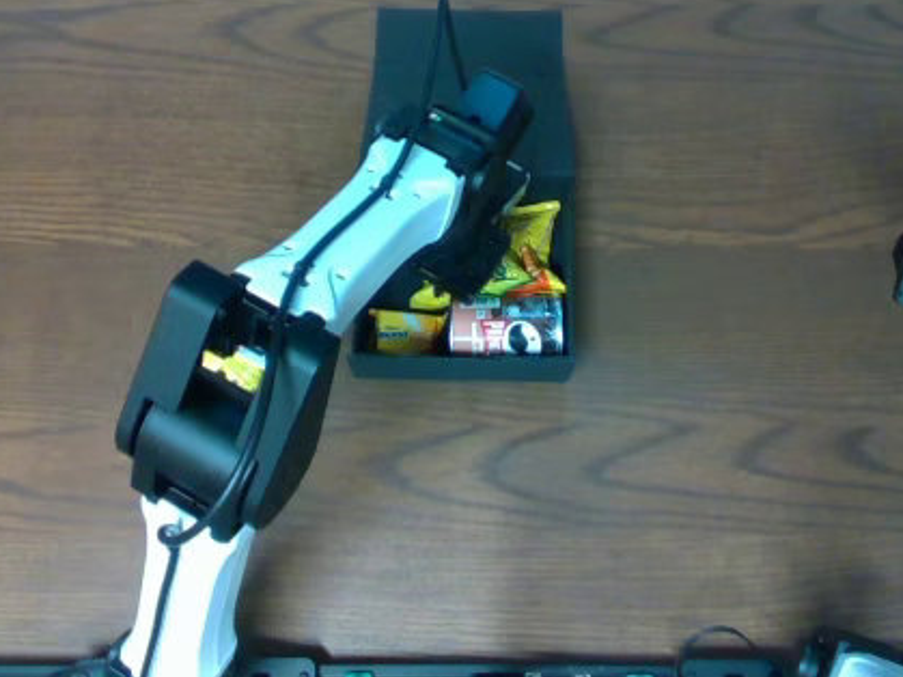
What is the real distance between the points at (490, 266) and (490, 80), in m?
0.16
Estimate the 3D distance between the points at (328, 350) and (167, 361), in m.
0.09
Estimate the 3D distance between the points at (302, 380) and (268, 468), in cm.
5.3
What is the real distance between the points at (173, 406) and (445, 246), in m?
0.30
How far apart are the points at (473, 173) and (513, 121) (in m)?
0.12
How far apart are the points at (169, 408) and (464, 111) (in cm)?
32.7
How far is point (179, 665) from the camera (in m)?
0.64
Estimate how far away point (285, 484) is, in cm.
53.9
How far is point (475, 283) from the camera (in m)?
0.82
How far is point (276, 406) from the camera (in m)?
0.50
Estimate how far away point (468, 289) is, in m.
0.82
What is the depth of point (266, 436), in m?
0.50
